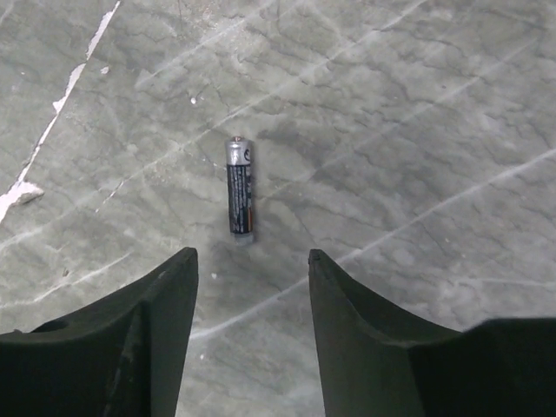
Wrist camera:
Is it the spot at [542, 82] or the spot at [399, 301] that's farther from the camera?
spot at [399, 301]
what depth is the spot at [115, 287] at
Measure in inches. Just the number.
6.8
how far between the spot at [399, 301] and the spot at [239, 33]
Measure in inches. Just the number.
5.2
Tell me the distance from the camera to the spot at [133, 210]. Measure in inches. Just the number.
6.3
